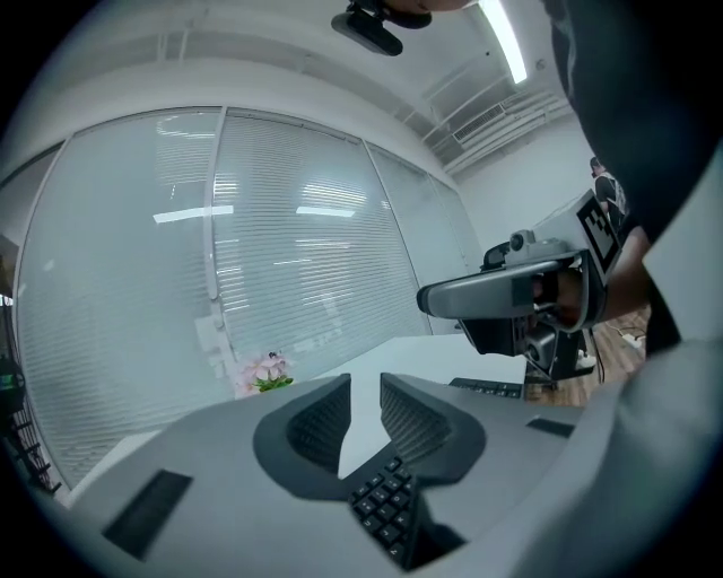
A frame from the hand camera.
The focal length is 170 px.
### What's the z-distance of point (350, 251) from the camera?
Options: 0.81m | 0.37m
0.81m

### How far back is point (451, 156) relative to point (377, 437), as seen by the camera?
Options: 1.12m | 3.03m | 1.84m | 0.68m
1.84m

### What distance is point (419, 252) from the camera at?
Options: 0.60m | 1.14m | 2.19m | 4.20m
1.14m

### Need depth of point (263, 371) from the camera.
Options: 0.31m | 0.47m
0.31m

### Estimate the camera's range to point (323, 324).
Options: 0.66m | 0.39m
0.66m

### how far away is point (451, 156) from point (350, 251)
Options: 4.34m | 2.75m
2.75m

### How far back from the lens is point (301, 198)?
Options: 0.72m | 1.12m | 0.29m | 0.46m
0.72m

